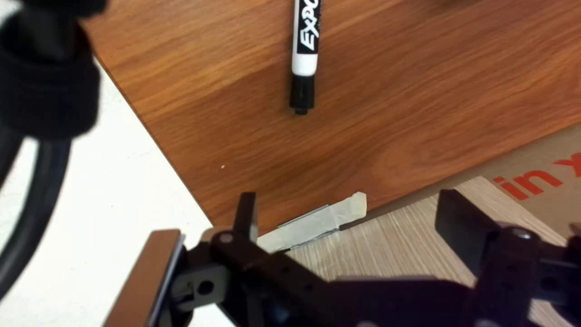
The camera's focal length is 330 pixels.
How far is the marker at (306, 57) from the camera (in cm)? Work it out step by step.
True size ≈ 1.7 cm
Edges: (291, 56), (318, 58)
Size in the image = √((318 - 291)² + (58 - 56)²) = 27 px
Depth = focal length · true size / size in the image = 330 · 1.7 / 27 = 20.8 cm
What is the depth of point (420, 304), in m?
0.082
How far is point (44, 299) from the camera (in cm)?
125.8
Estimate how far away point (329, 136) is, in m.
0.256
